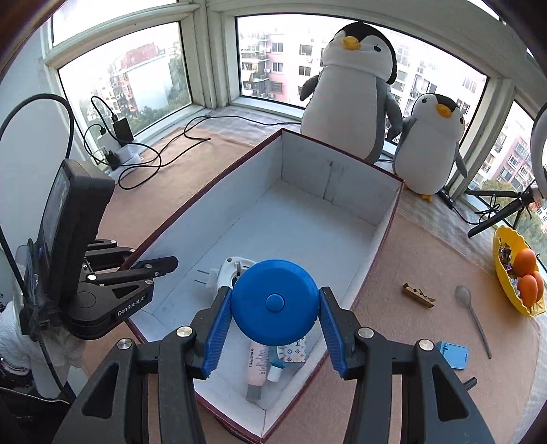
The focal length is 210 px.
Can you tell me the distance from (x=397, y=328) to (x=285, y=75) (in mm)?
621

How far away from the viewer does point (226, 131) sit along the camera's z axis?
471 mm

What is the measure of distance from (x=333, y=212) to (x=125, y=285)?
0.294 meters

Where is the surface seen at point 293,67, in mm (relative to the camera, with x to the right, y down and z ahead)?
(51, -449, 423)

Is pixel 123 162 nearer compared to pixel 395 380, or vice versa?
pixel 395 380

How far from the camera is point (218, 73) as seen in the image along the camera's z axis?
46.5 cm

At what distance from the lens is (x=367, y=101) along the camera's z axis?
0.285m

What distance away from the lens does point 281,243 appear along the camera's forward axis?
0.292m

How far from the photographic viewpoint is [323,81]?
30.5cm

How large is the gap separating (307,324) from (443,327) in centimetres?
27.1

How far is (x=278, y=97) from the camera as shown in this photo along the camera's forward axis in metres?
0.523

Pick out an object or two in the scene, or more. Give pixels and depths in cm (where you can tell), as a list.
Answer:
- round blue disc [275, 302]: 10.5 cm
- wooden clothespin [418, 295]: 23.3 cm
- grey spoon [473, 317]
- light blue clip [453, 355]

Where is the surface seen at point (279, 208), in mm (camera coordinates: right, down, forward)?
(7, -44, 325)

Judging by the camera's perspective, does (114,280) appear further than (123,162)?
No

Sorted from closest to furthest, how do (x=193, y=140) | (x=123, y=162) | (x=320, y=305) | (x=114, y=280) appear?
(x=320, y=305), (x=114, y=280), (x=123, y=162), (x=193, y=140)

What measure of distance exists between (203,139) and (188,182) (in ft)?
0.518

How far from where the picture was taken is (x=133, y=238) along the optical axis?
29.4 cm

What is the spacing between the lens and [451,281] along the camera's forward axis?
9.89 inches
